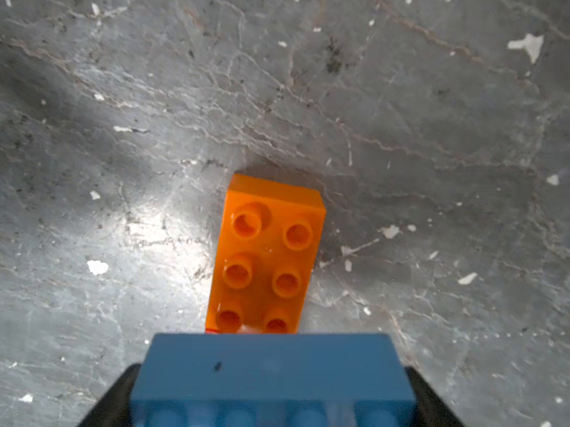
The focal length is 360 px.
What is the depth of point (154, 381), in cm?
7.9
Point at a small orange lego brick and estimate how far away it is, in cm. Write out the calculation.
Position in the image: (274, 214)
Edges: (217, 251), (311, 271)
Size in pixels = sqrt((311 - 217)^2 + (271 - 251)^2) = 96 px
True size: about 3.1 cm
Depth = focal length * true size / size in pixels = 360 * 3.1 / 96 = 11.6 cm
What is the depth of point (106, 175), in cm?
12.6
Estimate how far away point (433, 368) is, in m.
0.150
